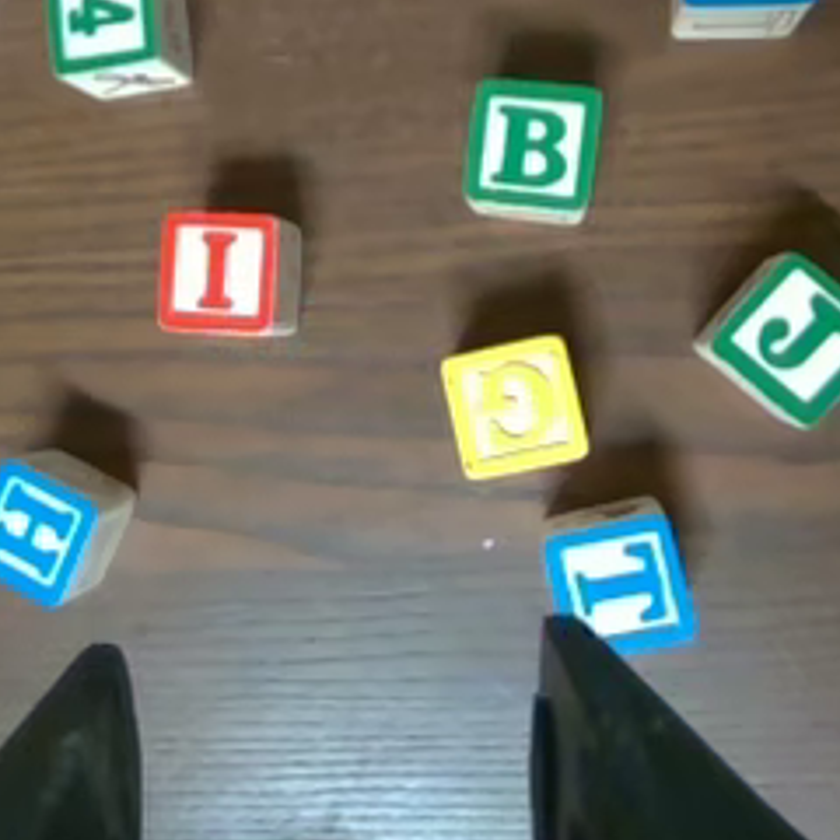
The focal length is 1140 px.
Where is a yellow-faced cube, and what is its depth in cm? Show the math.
Pixel: (512, 393)
Edges: (502, 348), (528, 471)
Span in the image = sqrt((528 - 502)^2 + (471 - 348)^2) = 126 px
Physical span ≈ 3.0 cm
Depth = focal length * physical span / span in the image = 1140 * 3.0 / 126 = 27.1 cm
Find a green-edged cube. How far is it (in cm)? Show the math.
Pixel: (792, 341)
Edges: (749, 395), (837, 285)
Span in the image = sqrt((837 - 749)^2 + (395 - 285)^2) = 141 px
Physical span ≈ 3.2 cm
Depth = focal length * physical span / span in the image = 1140 * 3.2 / 141 = 25.9 cm
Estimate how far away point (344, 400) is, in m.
0.31
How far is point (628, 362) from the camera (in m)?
0.30
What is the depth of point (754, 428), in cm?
29.0
